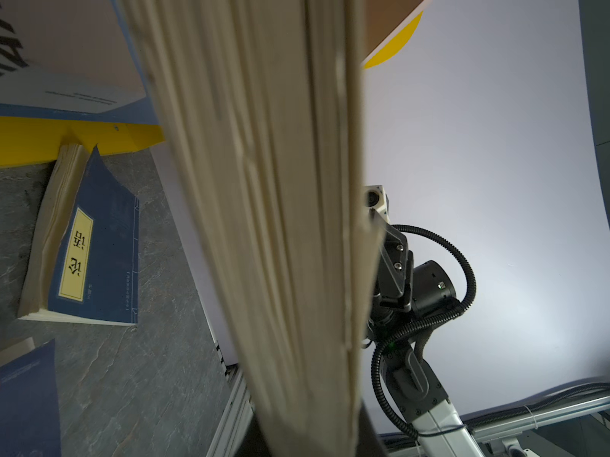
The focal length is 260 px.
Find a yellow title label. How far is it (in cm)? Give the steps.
Location: (78, 248)
Opposite edges: (70, 298), (86, 214)
Apparent span = √((86 - 70)² + (298 - 214)²) = 86 px
Real span ≈ 9.1 cm
Distance from the camera = focal length × real span / apparent span = 260 × 9.1 / 86 = 27.5 cm
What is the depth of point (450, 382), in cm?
62.2
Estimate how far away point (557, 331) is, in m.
0.61
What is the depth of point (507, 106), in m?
0.56
